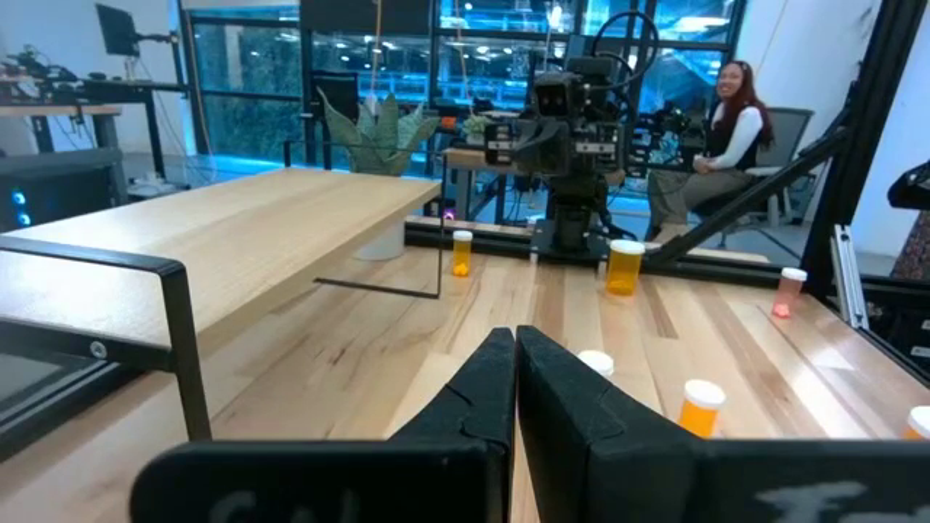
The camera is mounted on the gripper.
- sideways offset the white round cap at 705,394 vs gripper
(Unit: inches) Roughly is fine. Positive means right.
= +6
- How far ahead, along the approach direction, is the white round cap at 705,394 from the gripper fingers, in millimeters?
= 180
